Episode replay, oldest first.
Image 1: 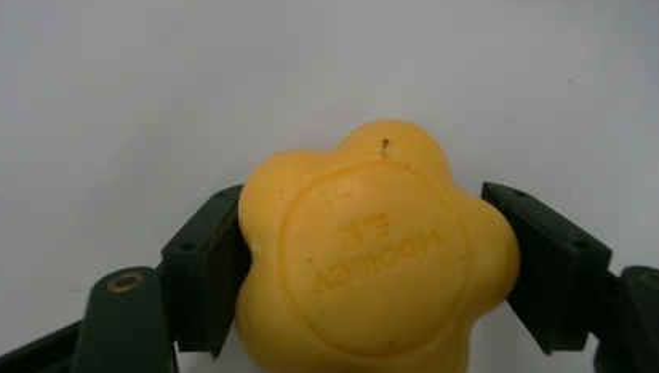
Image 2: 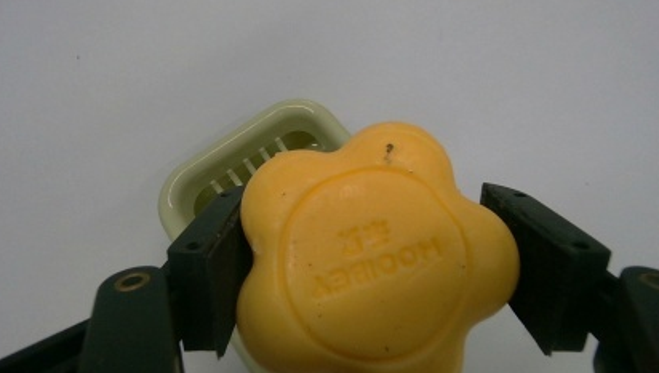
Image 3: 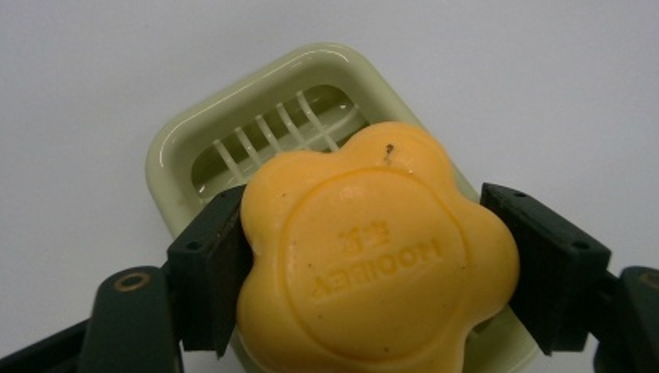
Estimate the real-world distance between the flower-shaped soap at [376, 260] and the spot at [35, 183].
0.152 m
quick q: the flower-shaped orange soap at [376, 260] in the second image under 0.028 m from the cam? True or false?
False
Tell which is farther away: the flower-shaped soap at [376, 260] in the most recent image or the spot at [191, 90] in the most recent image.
The spot at [191, 90] in the most recent image
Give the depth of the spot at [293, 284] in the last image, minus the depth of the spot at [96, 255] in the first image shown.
-0.041 m
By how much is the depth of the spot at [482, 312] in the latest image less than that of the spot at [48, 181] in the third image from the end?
0.041 m
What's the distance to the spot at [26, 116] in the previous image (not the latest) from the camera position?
0.193 m
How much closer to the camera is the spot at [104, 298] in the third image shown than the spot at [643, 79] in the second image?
0.132 m
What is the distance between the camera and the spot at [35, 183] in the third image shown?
0.142 m
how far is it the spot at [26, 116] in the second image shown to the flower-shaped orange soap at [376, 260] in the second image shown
0.225 m
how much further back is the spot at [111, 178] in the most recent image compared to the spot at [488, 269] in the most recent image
0.073 m
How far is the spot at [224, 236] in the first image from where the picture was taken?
0.074 m
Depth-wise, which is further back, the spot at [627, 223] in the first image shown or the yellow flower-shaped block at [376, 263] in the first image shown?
The spot at [627, 223] in the first image shown
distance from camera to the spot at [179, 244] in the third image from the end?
0.068 m
